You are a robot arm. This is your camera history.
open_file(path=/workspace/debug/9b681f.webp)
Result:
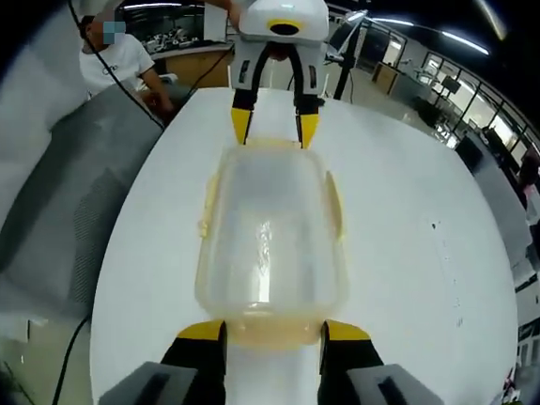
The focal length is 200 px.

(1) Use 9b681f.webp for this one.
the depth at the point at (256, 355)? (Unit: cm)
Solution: Roughly 16.8 cm
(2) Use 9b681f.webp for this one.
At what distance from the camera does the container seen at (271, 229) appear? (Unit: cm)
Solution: Roughly 20.7 cm
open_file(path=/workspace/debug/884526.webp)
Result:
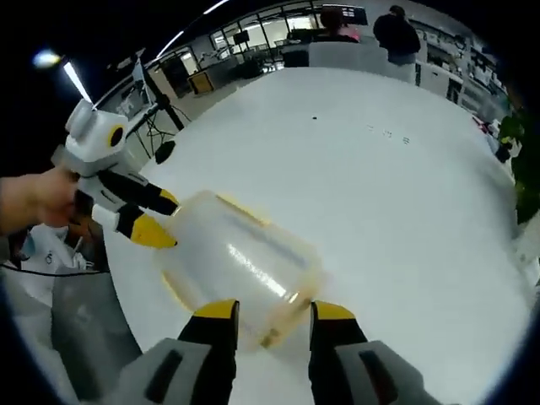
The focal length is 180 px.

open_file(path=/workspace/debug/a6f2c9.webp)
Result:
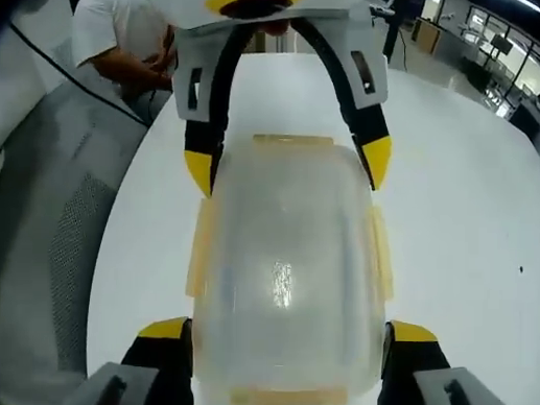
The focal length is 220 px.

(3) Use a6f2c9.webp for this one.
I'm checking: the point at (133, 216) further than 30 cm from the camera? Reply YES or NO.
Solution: NO
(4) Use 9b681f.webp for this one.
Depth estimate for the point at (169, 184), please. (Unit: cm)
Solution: Roughly 29.7 cm
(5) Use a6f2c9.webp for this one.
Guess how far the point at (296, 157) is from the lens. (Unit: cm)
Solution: Roughly 16.7 cm
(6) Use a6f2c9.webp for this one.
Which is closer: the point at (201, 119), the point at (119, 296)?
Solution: The point at (201, 119)
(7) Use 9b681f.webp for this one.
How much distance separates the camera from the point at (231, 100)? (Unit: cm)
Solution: Roughly 50.3 cm
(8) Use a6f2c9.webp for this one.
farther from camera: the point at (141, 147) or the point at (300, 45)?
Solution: The point at (300, 45)
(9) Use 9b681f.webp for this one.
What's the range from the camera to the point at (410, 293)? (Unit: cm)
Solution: Roughly 22.3 cm
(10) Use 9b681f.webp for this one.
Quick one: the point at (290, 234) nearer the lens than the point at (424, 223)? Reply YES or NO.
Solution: YES
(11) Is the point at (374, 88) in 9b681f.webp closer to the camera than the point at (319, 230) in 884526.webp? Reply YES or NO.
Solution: NO
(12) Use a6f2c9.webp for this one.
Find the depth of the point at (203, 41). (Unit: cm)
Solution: Roughly 9.3 cm
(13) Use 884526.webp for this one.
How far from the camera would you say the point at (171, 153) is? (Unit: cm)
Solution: Roughly 47.9 cm
